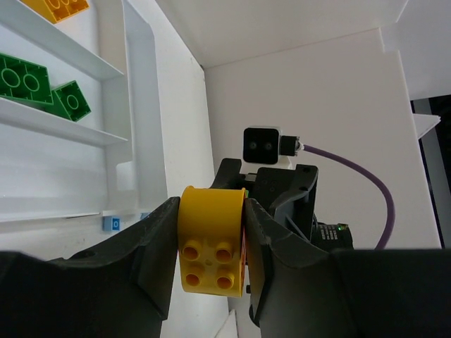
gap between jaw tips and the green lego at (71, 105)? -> 0.191 meters.
